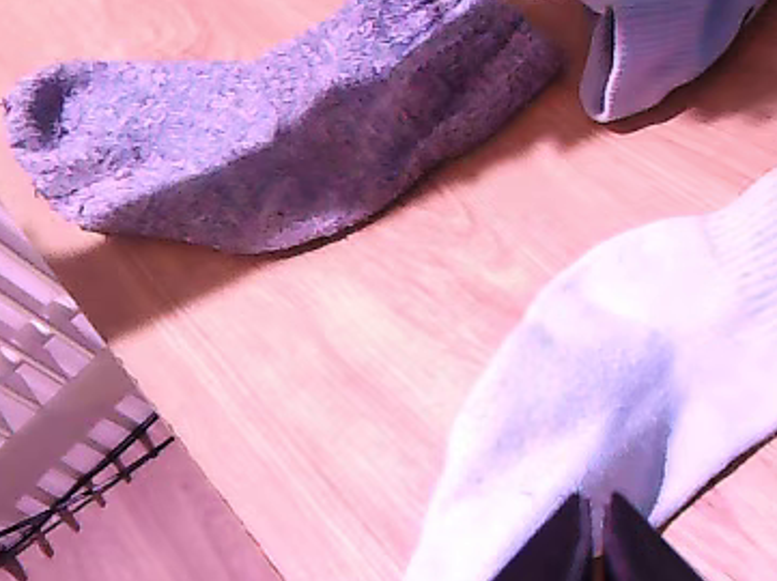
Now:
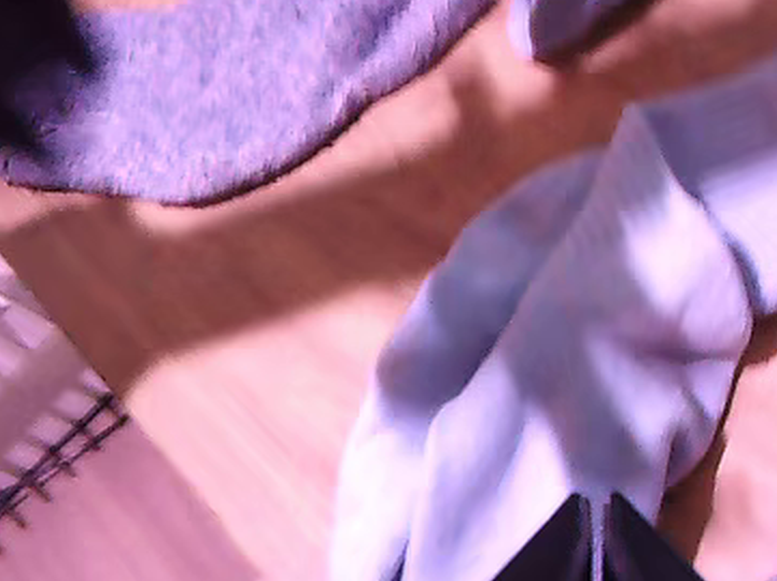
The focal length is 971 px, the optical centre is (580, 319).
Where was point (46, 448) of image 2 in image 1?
[77, 477]
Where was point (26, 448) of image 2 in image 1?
[58, 476]
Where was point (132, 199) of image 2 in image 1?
[205, 247]
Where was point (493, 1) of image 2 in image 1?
[566, 69]
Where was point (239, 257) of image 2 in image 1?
[309, 310]
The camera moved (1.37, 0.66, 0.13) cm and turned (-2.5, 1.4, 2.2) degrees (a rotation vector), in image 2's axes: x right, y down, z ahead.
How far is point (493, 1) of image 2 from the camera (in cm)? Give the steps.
Match in image 1: (566, 69)
Lens distortion: small
Without the rotation = (566, 69) rotated by (2.5, -1.4, -2.2) degrees = (531, 24)
Shift in x = 531 - 493 = 38 px
Pixels from centre = 531 - 580 = -49 px
Depth = (focal length × move right - pixels from centre × move ahead) / shift = (971 × 1.37 - (-49) × 0.13) / 38 = (1330.27 - (-6.37)) / 38 = 1336.64 / 38 = 35.2 cm
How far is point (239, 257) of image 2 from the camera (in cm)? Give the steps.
Match in image 1: (309, 310)
Lens distortion: small
Without the rotation = (309, 310) rotated by (2.5, -1.4, -2.2) degrees = (282, 278)
Shift in x = 282 - 239 = 43 px
Pixels from centre = 282 - 580 = -298 px
Depth = (focal length × move right - pixels from centre × move ahead) / shift = (971 × 1.37 - (-298) × 0.13) / 43 = (1330.27 - (-38.74)) / 43 = 1369.01 / 43 = 31.8 cm
